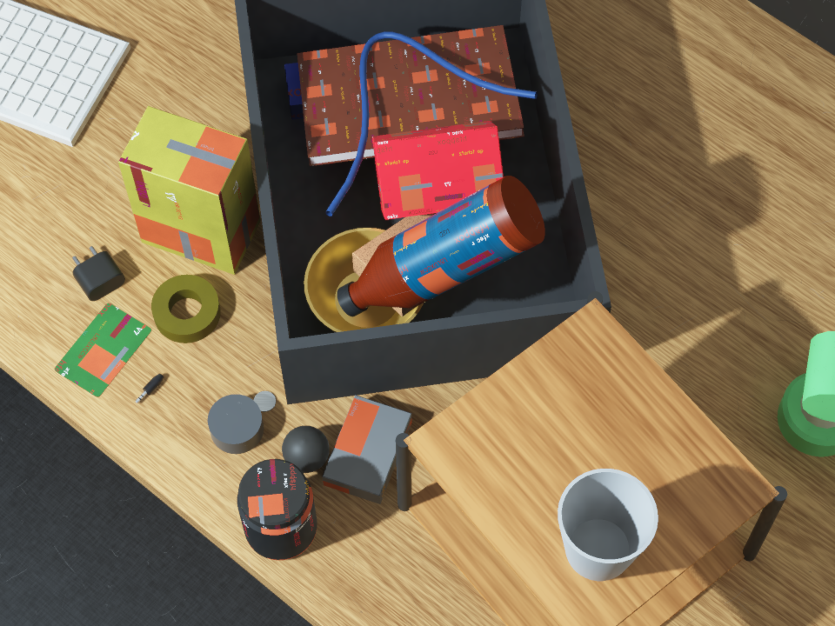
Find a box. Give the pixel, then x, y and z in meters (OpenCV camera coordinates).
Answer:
(366, 449), at (-0.047, 0.126, 1.676)

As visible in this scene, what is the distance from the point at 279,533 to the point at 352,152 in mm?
384

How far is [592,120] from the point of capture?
1859mm

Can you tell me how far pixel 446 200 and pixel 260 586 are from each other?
0.868m

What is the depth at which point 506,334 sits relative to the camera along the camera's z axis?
165.2 cm

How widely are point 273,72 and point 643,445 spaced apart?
0.605 metres

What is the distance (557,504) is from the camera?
4.955ft

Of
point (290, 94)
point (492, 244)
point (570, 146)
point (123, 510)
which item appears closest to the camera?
point (492, 244)

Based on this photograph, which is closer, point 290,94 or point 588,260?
point 588,260

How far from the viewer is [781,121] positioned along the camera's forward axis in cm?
185.8

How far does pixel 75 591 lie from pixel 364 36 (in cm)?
90.7

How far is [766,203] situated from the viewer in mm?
1816

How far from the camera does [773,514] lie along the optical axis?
1541 mm

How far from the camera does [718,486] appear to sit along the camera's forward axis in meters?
1.517

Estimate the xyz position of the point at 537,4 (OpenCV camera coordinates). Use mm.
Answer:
(116, -300, 1777)

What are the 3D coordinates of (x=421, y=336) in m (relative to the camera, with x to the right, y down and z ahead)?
(0.004, 0.021, 1.629)

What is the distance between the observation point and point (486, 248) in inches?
62.19

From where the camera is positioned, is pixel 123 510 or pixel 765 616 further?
pixel 123 510
